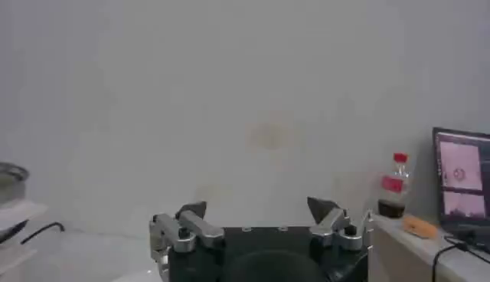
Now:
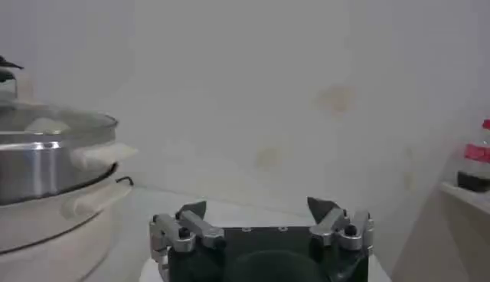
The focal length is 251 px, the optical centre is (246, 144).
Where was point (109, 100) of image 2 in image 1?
[37, 141]
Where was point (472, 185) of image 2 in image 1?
[389, 212]
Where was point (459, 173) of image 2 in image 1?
[379, 202]
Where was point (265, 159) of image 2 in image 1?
[202, 196]
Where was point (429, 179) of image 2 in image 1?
[357, 208]
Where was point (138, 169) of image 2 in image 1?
[69, 213]
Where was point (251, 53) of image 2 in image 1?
[184, 95]
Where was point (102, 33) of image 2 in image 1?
[28, 73]
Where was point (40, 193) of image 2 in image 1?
out of view
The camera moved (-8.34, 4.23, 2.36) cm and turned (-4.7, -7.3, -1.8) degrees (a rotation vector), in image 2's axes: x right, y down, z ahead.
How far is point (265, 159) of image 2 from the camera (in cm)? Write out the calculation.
Same point in image 1: (202, 196)
Lens distortion: small
With the camera's turn undone = (202, 196) rotated by (4.7, 7.3, 1.8) degrees = (234, 173)
Parallax in x = 234 - 265 = -31 px
Pixels from centre = 234 - 246 = -12 px
Depth = (focal length · move right - pixels from centre · move ahead) / parallax = (251 · (-8.34) - (-12) · 2.36) / (-31) = (-2093.34 - (-28.32)) / (-31) = -2065.02 / (-31) = 66.6 cm
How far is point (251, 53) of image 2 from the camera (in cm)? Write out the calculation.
Same point in image 1: (184, 95)
Lens distortion: small
With the camera's turn undone = (184, 95) rotated by (4.7, 7.3, 1.8) degrees = (218, 73)
Parallax in x = 218 - 251 = -33 px
Pixels from centre = 218 - 246 = -28 px
Depth = (focal length · move right - pixels from centre · move ahead) / parallax = (251 · (-8.34) - (-28) · 2.36) / (-33) = (-2093.34 - (-66.08)) / (-33) = -2027.26 / (-33) = 61.4 cm
